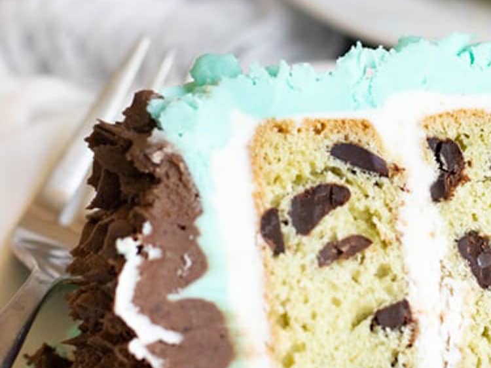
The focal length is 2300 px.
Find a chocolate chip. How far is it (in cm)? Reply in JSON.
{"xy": [446, 167], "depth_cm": 43.8}
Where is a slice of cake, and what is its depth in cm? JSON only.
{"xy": [385, 260], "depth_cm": 43.5}
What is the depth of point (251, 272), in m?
0.421
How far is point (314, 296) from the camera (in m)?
0.429
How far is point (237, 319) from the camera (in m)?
0.419
